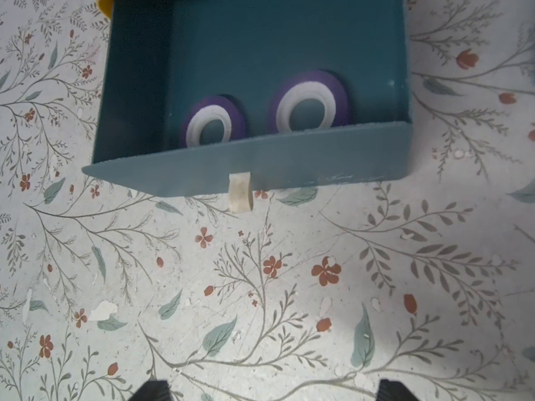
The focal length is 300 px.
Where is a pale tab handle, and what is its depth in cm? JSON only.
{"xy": [241, 204], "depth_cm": 17.4}
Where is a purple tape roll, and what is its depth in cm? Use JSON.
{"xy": [214, 109], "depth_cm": 23.1}
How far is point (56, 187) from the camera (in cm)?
30.1
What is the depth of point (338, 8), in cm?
21.0
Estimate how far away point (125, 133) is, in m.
0.214
